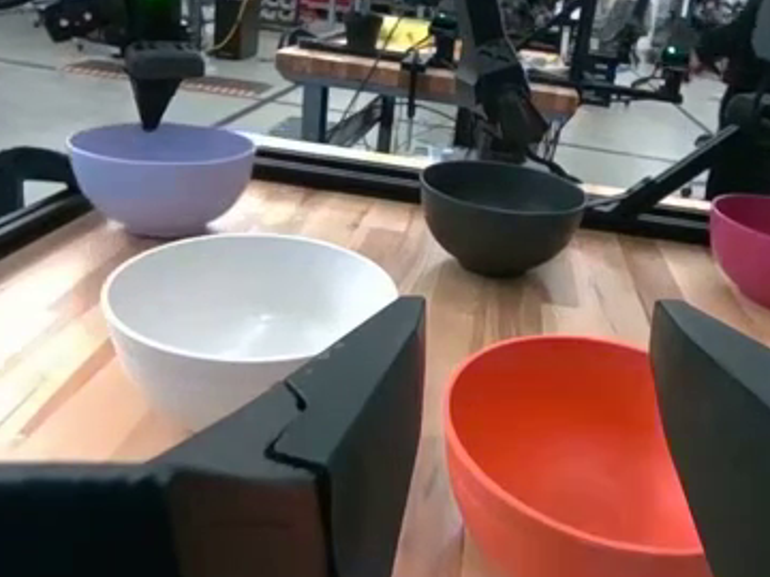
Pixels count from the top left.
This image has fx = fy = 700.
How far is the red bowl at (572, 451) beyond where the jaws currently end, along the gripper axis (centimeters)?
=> 21.2 cm
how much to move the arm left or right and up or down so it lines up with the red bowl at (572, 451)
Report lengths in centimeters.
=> right by 3.5 cm; down by 19.4 cm
